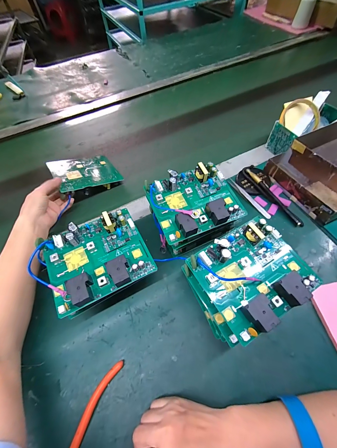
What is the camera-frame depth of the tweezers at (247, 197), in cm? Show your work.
Edge pixels: (228, 179), (270, 218)
Actual span across the line of sight ≈ 11.6 cm
Apparent span = √((270 - 228)² + (218 - 179)²) = 57 px
Focal length ≈ 200 px
Distance = focal length · actual span / apparent span = 200 · 11.6 / 57 = 40.7 cm
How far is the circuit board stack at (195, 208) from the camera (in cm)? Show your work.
Edge pixels: (160, 249), (246, 210)
Actual span across the line of sight ≈ 15.9 cm
Apparent span = √((246 - 160)² + (249 - 210)²) = 94 px
Distance = focal length · actual span / apparent span = 200 · 15.9 / 94 = 33.8 cm
